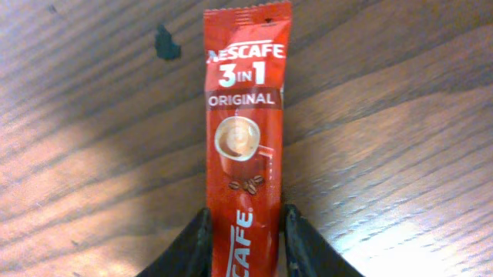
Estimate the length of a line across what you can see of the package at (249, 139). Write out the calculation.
True size: about 2.6 cm
Edges: (206, 139), (282, 139)
Size in the image = 282 - 206 = 76 px
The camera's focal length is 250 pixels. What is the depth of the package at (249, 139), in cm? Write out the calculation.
Distance from the camera = focal length * true size / size in the image = 250 * 2.6 / 76 = 8.6 cm
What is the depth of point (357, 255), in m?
0.095
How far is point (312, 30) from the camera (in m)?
0.099
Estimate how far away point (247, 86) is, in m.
0.082
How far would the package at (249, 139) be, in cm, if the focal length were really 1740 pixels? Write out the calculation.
Distance from the camera = focal length * true size / size in the image = 1740 * 2.6 / 76 = 59.5 cm
